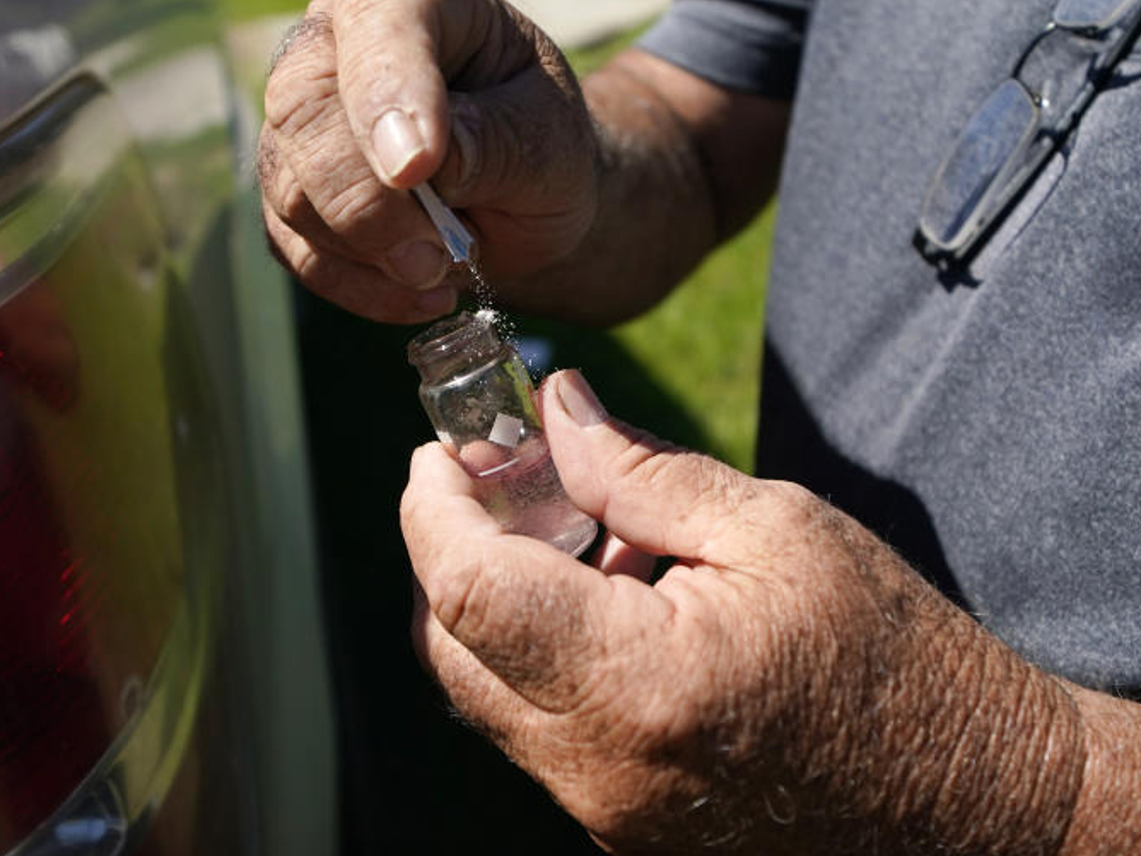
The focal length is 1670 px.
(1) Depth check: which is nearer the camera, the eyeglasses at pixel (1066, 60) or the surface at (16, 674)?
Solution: the surface at (16, 674)
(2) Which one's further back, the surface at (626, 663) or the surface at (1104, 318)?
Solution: the surface at (1104, 318)
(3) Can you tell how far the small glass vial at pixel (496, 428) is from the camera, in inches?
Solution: 14.5 inches
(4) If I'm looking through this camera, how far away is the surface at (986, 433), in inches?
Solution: 16.2 inches
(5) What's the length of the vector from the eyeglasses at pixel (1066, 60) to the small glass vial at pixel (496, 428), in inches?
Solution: 6.7 inches
